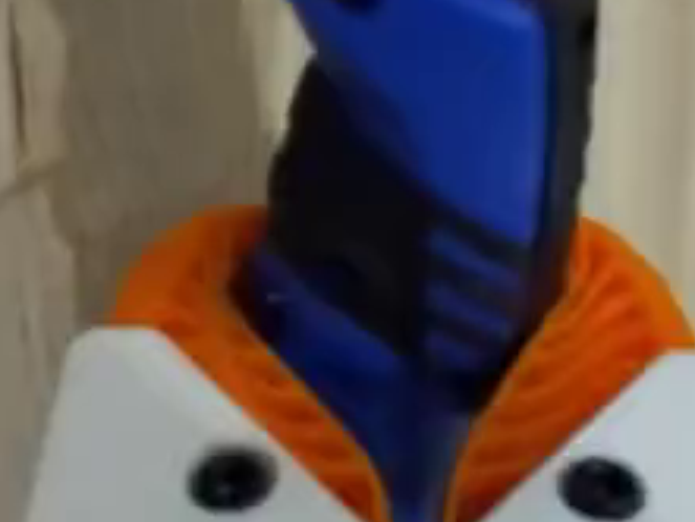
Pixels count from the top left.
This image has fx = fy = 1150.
Question: From this vantage point, how far off is the surface at (448,127)? No need to be exact. Use a full sentence.
Answer: The depth of the surface at (448,127) is 6 inches.

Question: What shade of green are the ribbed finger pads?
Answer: They're orange, not green.

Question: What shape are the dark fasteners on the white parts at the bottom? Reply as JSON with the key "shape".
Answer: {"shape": "round"}

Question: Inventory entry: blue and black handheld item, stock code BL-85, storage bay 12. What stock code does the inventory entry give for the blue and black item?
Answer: The stock code is BL-85.

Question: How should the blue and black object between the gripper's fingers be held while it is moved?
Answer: Firmly, so it doesn't slip.

